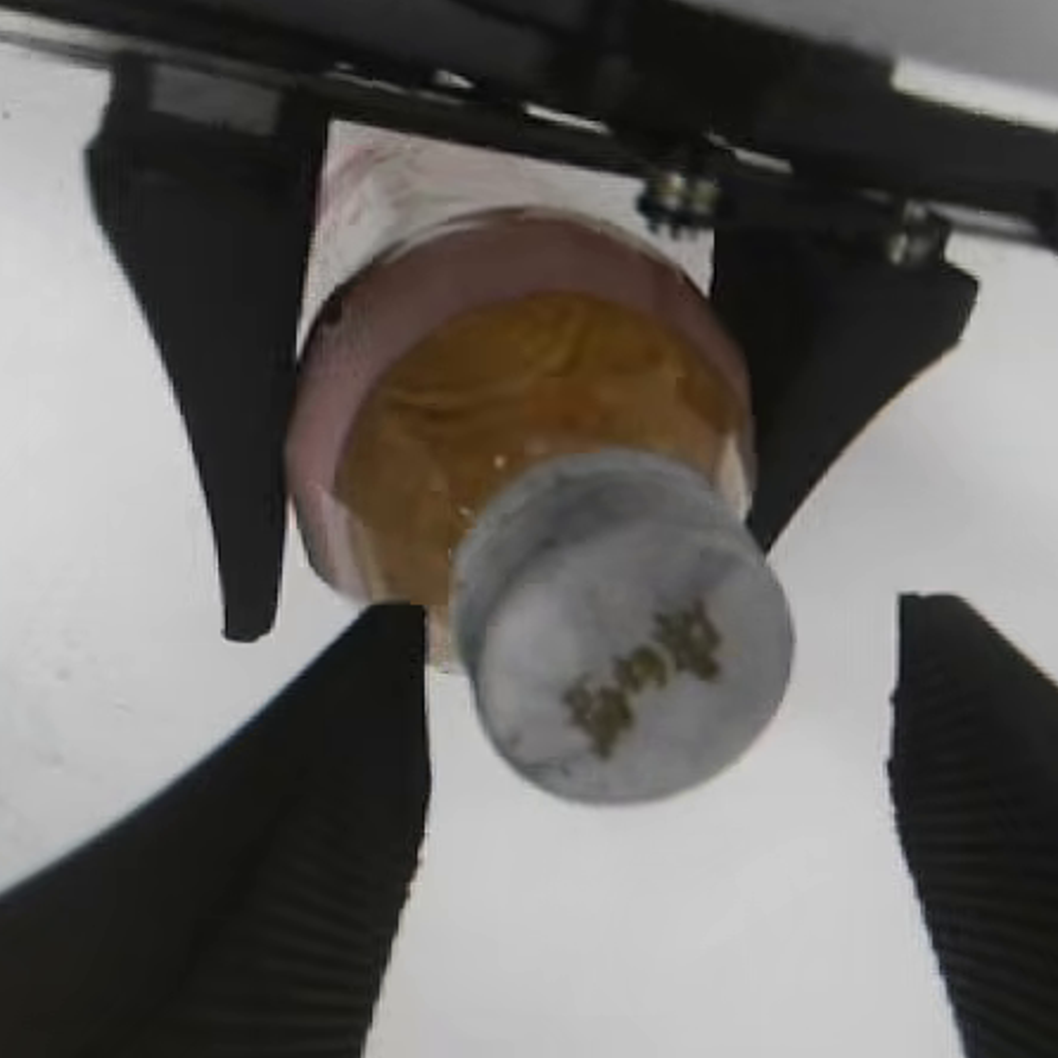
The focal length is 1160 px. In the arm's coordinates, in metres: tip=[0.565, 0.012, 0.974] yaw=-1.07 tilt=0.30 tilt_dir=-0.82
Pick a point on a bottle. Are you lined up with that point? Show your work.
Bottle: pixel (513, 394)
Spot straight below the gripper: (434, 288)
Gap right in the picture ≈ -0.013 m (measured parallel to the ground, though from here the point appears right of the landing spot)
Gap up in the picture ≈ 0.029 m (measured parallel to the ground, though from here the point appears below the landing spot)
Picture right, in the arm's axes = (cos(yaw), sin(yaw)) = (cos(-1.07), sin(-1.07)) = (0.480, -0.877)
Picture up, in the arm's axes = (-sin(yaw), cos(yaw)) = (0.877, 0.480)
Move = gap right · picture right + gap up · picture up = -0.013 · (0.480, -0.877) + 0.029 · (0.877, 0.480) = (0.019, 0.025) m
Goal = tip + move = (0.565, 0.012) + (0.019, 0.025) = (0.584, 0.037) m
Length of the move = √(0.019² + 0.025²) = 0.031 m
Lined up (within 0.02 m)? 0.031 ≥ 0.02, so no
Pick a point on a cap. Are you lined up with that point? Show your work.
Cap: pixel (622, 636)
Spot straight below the gripper: (434, 288)
Gap right in the picture ≈ -0.011 m (measured parallel to the ground, though from here the point appears right of the landing spot)
Gap up in the picture ≈ 0.020 m (measured parallel to the ground, though from here the point appears below the landing spot)
Picture right, in the arm's axes = (cos(yaw), sin(yaw)) = (cos(-1.07), sin(-1.07)) = (0.480, -0.877)
Picture up, in the arm's axes = (-sin(yaw), cos(yaw)) = (0.877, 0.480)
Move = gap right · picture right + gap up · picture up = -0.011 · (0.480, -0.877) + 0.020 · (0.877, 0.480) = (0.012, 0.019) m
Goal = tip + move = (0.565, 0.012) + (0.012, 0.019) = (0.577, 0.031) m
Length of the move = √(0.012² + 0.019²) = 0.022 m
Lined up (within 0.02 m)? 0.022 ≥ 0.02, so no
